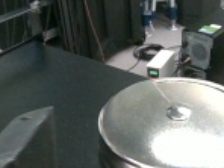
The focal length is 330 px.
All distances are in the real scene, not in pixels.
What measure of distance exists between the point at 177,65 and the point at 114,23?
55.6cm

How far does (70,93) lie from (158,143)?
183 millimetres

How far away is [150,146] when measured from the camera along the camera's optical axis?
65 mm

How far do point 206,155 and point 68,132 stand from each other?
151mm

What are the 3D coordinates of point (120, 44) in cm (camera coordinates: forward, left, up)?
(208.6, -5.5, 24.2)

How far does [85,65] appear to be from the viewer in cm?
28.0

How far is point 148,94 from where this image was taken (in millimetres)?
80

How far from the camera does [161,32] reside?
232.4cm

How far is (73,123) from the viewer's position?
0.21m

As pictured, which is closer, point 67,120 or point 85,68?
point 67,120

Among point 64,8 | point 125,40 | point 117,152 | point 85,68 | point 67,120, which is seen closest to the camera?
point 117,152

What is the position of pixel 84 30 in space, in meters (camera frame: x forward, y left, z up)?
(1.559, 0.128, 0.243)

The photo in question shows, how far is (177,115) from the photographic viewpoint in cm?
7.2

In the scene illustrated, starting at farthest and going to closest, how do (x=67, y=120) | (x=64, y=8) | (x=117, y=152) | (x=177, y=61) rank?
(x=177, y=61), (x=64, y=8), (x=67, y=120), (x=117, y=152)

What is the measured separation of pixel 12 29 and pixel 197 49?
3.580ft

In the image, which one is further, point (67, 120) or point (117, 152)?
point (67, 120)

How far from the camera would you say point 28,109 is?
0.23 m

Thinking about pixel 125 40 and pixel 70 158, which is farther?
pixel 125 40

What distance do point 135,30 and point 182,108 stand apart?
6.896ft

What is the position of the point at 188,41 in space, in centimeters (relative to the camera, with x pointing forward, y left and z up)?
(150.4, -34.9, 19.1)

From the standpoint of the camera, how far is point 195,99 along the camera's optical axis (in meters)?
0.08

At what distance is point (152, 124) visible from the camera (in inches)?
2.76

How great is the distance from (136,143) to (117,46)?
2.02m
